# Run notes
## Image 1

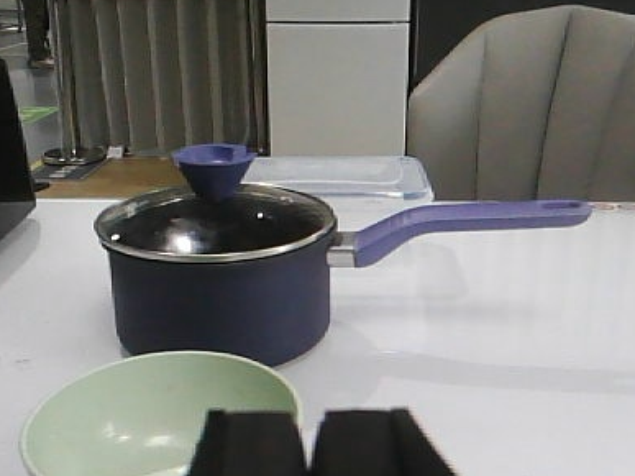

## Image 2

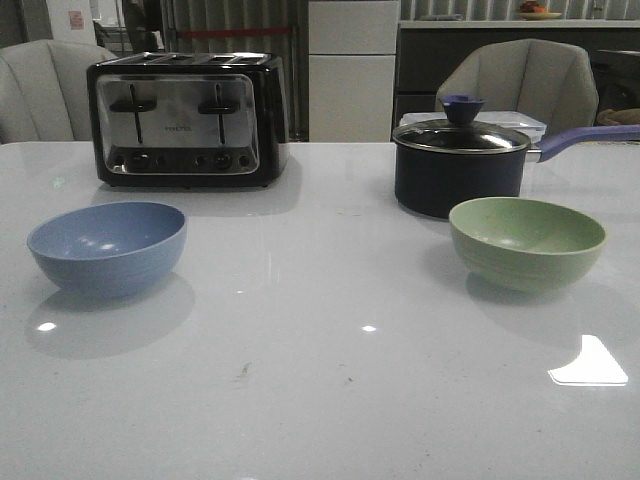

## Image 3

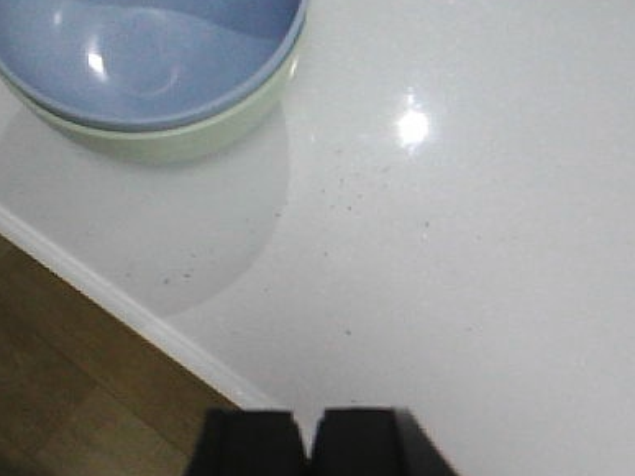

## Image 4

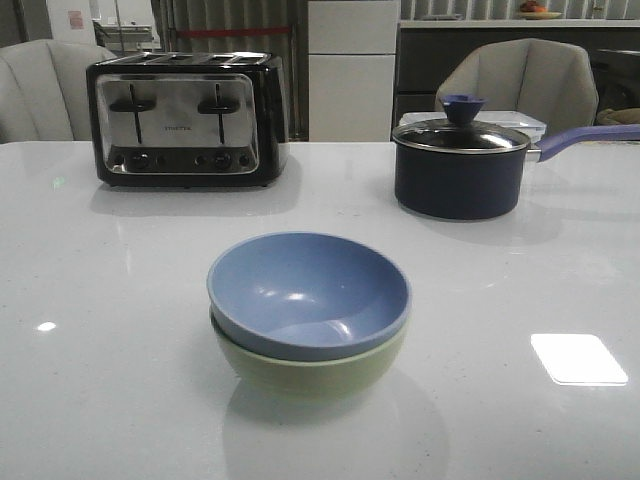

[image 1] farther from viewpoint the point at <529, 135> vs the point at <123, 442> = The point at <529, 135>
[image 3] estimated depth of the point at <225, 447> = 99 mm
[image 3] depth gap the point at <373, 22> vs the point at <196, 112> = 104 mm
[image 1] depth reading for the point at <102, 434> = 449 mm
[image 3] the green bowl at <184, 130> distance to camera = 305 mm
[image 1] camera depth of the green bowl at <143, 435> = 466 mm
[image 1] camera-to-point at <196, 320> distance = 526 mm
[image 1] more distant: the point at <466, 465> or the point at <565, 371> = The point at <565, 371>
